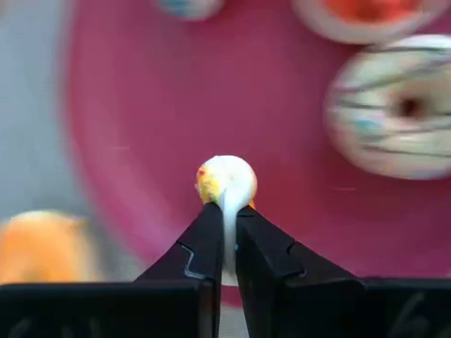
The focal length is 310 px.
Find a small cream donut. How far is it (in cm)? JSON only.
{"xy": [414, 115], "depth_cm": 9.6}
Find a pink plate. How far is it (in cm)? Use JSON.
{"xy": [189, 92], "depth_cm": 14.5}
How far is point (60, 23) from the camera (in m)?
0.187
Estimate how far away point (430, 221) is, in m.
0.105
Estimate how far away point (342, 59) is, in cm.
11.6
